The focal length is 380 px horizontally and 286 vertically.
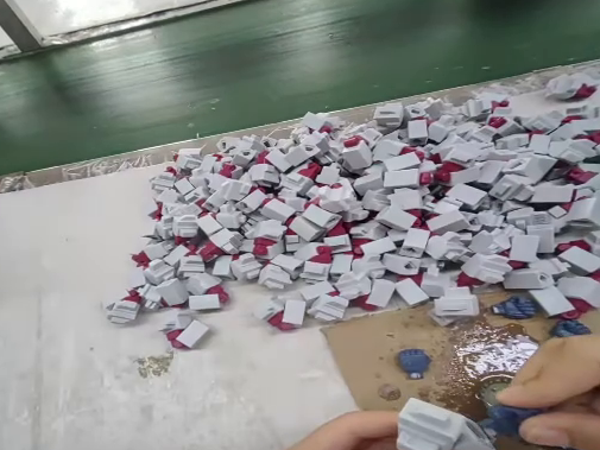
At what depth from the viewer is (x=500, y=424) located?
0.145 metres

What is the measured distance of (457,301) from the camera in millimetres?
246

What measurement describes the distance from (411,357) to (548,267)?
12.4cm

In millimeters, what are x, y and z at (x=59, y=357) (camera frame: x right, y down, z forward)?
(-195, 142, 262)

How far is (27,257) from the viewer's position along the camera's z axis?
33.6cm

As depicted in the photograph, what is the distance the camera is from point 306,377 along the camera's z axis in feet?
0.798

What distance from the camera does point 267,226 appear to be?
0.304 meters

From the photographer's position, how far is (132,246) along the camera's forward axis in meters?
0.336

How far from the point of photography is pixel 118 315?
0.266m

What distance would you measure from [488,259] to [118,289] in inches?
11.33

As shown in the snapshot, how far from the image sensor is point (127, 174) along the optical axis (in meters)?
0.408

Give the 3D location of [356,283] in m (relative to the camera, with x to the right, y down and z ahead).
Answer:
(0.038, 0.056, 0.266)

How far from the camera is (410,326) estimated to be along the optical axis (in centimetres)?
26.8

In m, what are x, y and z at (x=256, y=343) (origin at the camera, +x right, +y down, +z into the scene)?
(-0.033, 0.119, 0.266)
